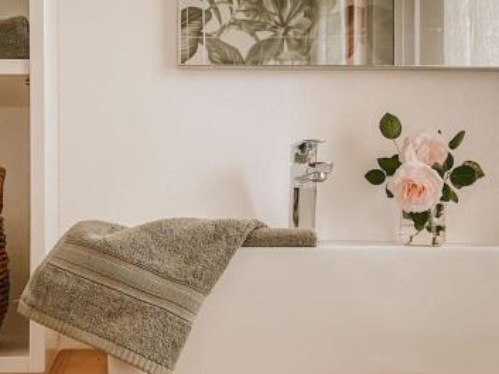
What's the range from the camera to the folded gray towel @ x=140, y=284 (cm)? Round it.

The depth is 140 cm.

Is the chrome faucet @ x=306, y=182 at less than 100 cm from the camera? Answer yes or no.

No

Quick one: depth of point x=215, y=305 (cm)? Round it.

Its depth is about 142 cm.

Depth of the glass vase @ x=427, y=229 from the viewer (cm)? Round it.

The glass vase @ x=427, y=229 sits about 167 cm away.

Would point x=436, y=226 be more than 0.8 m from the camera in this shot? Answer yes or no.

Yes

